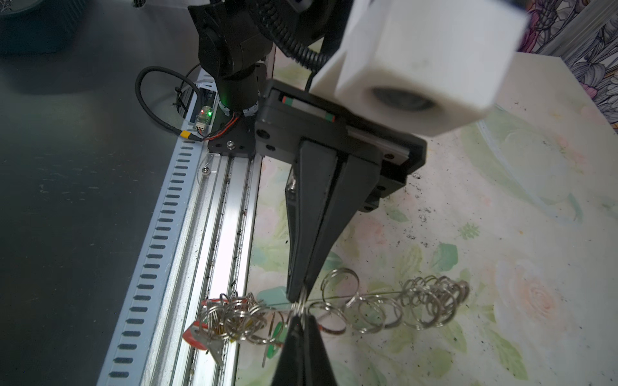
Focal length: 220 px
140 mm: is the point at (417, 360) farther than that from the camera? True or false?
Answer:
True.
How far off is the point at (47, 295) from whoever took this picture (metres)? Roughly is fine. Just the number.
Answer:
0.24
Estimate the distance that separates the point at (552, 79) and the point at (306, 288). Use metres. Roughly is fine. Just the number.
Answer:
0.75
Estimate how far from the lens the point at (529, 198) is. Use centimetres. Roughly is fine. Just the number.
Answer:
35
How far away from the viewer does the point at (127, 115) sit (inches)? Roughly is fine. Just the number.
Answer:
13
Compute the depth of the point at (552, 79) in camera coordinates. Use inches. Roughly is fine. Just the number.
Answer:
20
